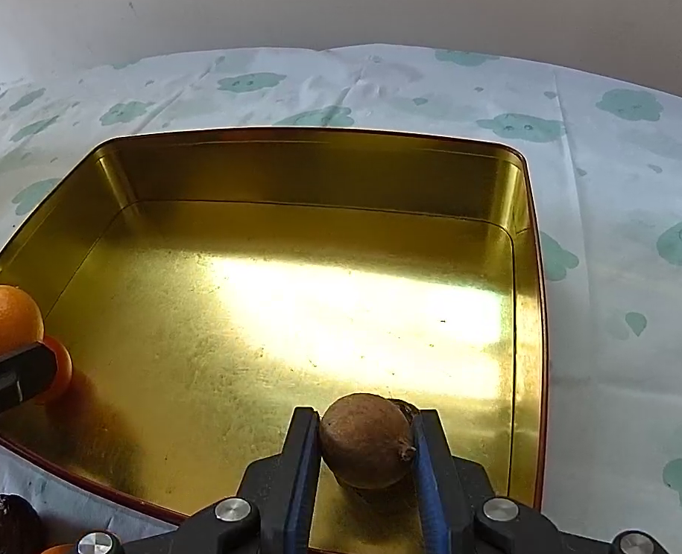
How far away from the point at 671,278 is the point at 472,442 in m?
0.144

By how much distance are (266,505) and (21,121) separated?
59.6 cm

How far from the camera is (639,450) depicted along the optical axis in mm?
139

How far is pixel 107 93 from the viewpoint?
17.37 inches

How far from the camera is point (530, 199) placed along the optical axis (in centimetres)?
16.6

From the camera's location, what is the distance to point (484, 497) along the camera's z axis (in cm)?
7.9

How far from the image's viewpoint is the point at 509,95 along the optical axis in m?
0.335

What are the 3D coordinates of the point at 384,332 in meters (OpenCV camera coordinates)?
(0.018, 0.023, 0.191)

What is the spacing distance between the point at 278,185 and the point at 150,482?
160 millimetres

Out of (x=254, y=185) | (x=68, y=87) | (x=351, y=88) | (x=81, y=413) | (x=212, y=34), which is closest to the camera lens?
(x=81, y=413)

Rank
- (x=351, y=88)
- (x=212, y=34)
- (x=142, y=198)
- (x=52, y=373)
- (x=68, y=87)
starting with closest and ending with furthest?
(x=52, y=373)
(x=142, y=198)
(x=351, y=88)
(x=68, y=87)
(x=212, y=34)

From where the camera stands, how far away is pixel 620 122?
30.4 centimetres

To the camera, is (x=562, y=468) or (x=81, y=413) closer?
(x=562, y=468)

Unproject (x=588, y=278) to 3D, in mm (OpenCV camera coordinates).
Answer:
(119, 0, 200)

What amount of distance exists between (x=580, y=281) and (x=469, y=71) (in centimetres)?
24.7

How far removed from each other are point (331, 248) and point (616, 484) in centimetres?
16.6

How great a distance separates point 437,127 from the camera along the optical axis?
1.005 ft

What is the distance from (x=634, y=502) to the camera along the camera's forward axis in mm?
125

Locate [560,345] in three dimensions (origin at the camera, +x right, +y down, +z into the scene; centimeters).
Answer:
(9.3, 2.8, 17.6)

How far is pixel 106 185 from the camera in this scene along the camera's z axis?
0.822 feet

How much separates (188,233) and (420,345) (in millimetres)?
144

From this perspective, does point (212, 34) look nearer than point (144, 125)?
No

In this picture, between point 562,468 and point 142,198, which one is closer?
point 562,468
